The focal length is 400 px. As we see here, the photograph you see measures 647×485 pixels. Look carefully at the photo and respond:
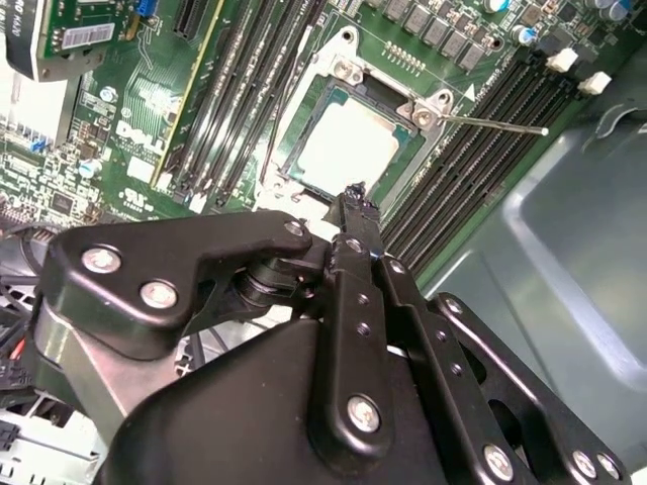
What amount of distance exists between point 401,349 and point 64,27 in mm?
148

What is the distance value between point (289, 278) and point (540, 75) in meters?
0.16

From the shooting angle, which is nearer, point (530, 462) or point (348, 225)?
point (530, 462)

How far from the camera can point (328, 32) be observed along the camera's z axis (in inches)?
7.27

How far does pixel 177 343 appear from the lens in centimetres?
7.2

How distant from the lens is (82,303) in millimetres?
64

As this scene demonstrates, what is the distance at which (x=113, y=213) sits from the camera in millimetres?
241

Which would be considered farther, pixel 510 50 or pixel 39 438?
pixel 39 438

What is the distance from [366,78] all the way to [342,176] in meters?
0.05

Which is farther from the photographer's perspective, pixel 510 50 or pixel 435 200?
pixel 435 200

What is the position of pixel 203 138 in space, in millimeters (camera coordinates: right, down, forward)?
(-62, -53, 210)

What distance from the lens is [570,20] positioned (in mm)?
179

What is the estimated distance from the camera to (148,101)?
0.20 meters

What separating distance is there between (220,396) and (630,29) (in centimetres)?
23.0

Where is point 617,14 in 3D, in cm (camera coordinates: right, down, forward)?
(12.7, -9.8, 17.1)

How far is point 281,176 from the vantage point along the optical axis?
218mm

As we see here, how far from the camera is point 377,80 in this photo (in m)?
0.19

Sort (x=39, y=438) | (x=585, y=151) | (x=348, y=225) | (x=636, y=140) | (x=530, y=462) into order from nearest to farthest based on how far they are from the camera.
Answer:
(x=530, y=462) → (x=348, y=225) → (x=636, y=140) → (x=585, y=151) → (x=39, y=438)

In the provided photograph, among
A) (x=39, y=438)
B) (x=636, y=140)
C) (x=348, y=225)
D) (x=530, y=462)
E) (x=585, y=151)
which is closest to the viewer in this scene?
(x=530, y=462)

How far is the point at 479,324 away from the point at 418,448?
0.187ft

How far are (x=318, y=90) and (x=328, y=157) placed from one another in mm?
33

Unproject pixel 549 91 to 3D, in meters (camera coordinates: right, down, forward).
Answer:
(0.110, -0.072, 0.191)

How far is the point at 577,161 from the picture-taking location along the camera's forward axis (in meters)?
0.20
